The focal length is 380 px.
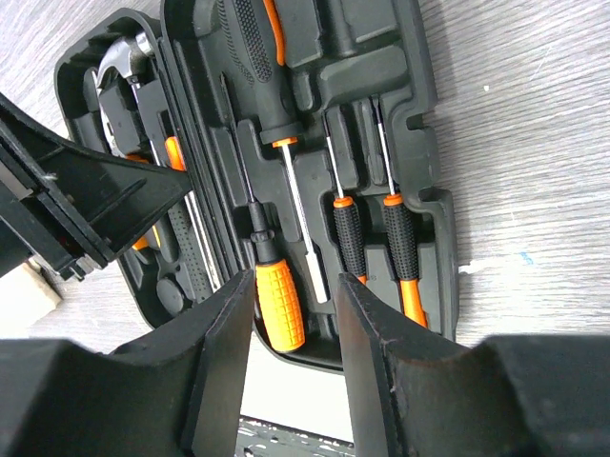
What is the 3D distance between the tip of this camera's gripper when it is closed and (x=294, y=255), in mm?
96

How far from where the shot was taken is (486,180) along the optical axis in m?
0.185

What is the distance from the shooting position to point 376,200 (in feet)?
0.688

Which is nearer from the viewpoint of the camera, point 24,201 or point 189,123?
point 24,201

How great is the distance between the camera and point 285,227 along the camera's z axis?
0.765 ft

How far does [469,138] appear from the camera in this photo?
0.600 feet

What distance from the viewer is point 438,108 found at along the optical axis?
186mm

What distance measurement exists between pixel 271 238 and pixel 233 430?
15.0 cm

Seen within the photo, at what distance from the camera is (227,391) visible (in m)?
0.094

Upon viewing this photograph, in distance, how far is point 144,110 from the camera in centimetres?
26.8

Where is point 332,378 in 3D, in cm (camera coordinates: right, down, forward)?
(2.5, 11.4, 29.2)

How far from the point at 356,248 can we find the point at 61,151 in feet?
0.543

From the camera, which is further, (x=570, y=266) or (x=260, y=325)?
(x=260, y=325)

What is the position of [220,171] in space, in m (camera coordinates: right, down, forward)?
(-0.052, -0.040, 0.246)

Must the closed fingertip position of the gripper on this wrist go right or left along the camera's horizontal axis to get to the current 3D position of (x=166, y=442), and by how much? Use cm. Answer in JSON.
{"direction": "left", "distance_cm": 2.0}

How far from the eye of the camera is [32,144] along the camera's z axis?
184 mm

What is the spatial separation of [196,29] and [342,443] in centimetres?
33.0

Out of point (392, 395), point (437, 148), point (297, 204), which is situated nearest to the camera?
point (392, 395)

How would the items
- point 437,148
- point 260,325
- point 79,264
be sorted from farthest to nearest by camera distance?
point 260,325
point 79,264
point 437,148

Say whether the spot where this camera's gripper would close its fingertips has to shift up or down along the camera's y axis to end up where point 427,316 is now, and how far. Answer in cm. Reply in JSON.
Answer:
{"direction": "down", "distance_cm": 2.7}

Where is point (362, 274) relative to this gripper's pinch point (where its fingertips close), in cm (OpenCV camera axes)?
(3.8, 0.6, 6.4)

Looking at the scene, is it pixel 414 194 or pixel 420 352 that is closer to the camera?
pixel 420 352

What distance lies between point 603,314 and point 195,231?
0.819 feet

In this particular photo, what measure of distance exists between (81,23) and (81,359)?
371 millimetres

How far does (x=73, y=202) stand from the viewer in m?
0.199

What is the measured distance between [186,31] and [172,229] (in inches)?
5.89

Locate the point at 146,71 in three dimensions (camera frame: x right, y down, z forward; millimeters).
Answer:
(-113, -119, 273)
